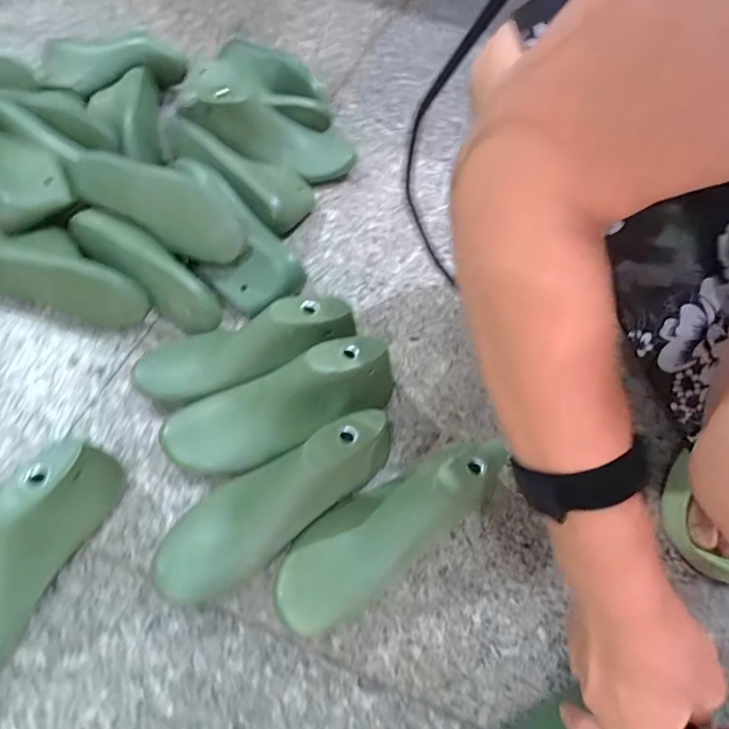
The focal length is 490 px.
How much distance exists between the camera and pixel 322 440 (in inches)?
14.63

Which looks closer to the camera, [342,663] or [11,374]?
[342,663]

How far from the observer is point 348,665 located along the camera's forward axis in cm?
36.4

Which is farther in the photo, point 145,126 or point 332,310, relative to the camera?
point 145,126

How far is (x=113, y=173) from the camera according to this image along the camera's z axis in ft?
1.671

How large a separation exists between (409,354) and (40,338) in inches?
14.90

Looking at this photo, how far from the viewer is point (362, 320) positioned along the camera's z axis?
20.88 inches

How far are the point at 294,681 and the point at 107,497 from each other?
0.663 ft

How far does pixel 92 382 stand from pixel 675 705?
506 millimetres

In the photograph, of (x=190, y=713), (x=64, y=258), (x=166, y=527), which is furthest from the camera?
(x=64, y=258)

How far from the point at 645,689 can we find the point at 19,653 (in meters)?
0.415

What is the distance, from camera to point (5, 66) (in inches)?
25.44

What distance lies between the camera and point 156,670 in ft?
1.173

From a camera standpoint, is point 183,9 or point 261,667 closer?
point 261,667

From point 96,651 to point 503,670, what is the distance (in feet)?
0.994

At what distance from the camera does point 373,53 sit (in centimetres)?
83.7

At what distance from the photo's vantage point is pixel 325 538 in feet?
1.249

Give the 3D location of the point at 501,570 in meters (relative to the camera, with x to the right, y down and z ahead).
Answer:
(0.113, 0.171, 0.407)

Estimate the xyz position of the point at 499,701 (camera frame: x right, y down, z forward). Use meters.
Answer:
(0.099, 0.246, 0.357)

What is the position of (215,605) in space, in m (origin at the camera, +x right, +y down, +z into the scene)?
(-0.116, 0.188, 0.382)

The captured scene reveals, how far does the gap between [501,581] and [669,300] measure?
25.2cm

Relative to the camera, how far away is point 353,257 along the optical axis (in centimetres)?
57.8

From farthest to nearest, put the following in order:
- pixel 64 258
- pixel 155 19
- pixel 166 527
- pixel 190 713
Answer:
pixel 155 19 > pixel 64 258 > pixel 166 527 > pixel 190 713
